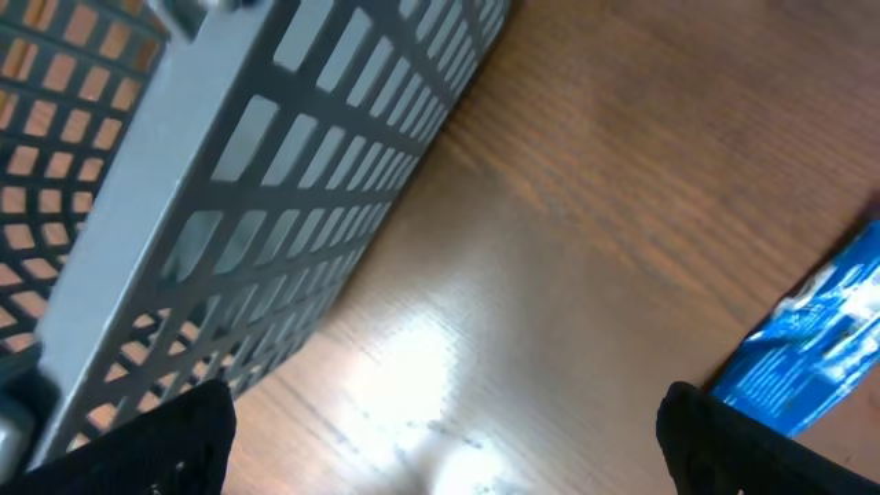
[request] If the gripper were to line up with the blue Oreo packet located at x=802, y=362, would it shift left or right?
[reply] right
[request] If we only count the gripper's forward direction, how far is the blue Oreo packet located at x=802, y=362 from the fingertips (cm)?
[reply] roughly 15.0 centimeters
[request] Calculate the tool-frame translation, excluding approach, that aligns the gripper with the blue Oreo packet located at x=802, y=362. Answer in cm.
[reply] right: 22.8 centimeters and down: 11.6 centimeters
